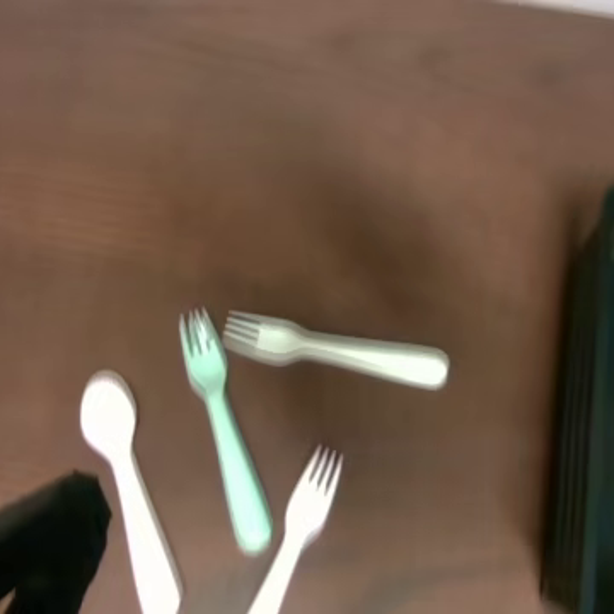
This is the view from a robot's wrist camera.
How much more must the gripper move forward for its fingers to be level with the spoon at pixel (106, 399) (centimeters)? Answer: 23.5
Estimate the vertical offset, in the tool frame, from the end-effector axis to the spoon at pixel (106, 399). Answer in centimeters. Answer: 14.7 down
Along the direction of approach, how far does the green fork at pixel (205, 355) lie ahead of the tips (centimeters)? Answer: 26.3
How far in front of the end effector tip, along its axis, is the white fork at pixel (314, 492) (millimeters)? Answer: 202
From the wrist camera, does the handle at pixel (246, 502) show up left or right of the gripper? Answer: left
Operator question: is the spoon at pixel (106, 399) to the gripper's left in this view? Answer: Yes.
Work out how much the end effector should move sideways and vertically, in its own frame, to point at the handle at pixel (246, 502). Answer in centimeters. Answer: 7.2 to the left, then 19.6 down
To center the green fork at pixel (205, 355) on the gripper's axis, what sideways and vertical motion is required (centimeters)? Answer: 10.8 to the left, then 12.9 down
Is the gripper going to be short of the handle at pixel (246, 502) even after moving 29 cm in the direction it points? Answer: No.
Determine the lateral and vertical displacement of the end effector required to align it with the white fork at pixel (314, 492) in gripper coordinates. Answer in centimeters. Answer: 2.9 to the left, then 19.6 down
